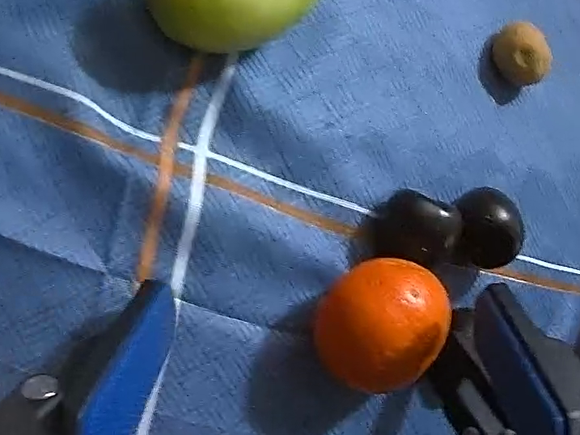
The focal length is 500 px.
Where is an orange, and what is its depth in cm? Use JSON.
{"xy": [383, 323], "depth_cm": 11.9}
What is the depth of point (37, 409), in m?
0.065
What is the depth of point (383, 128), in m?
0.164
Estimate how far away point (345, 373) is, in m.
0.123
